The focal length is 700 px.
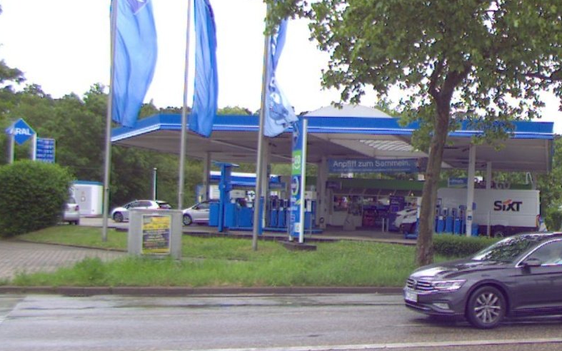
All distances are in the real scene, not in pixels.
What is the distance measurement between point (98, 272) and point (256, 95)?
9469mm

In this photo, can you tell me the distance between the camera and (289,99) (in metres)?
24.4

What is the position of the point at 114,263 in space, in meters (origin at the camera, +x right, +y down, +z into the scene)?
(-3.34, 1.79, 15.49)

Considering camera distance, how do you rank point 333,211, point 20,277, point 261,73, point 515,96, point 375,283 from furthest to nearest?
point 333,211, point 261,73, point 515,96, point 375,283, point 20,277

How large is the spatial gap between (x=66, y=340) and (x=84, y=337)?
23cm

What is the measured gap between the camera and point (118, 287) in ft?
48.7

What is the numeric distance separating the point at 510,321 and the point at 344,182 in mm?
42906

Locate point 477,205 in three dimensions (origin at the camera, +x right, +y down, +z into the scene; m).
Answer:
(9.77, 1.39, 34.04)

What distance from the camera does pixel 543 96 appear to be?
20889mm

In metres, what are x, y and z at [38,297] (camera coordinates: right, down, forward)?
(-3.84, 1.95, 12.36)

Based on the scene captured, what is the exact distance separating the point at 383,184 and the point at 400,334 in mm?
43222

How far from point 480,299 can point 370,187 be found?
1630 inches

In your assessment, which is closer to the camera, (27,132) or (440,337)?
(440,337)

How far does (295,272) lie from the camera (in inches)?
616

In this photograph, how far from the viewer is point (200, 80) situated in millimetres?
24685

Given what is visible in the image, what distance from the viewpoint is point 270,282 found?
15.2 m

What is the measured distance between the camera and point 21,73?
24970 millimetres

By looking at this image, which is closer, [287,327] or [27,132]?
[287,327]

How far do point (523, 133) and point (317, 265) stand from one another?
17.8 m

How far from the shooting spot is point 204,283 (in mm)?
14954

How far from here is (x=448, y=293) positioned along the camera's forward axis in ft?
33.2

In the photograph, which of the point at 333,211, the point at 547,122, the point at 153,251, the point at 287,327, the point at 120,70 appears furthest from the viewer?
the point at 333,211

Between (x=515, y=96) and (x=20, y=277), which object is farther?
(x=515, y=96)
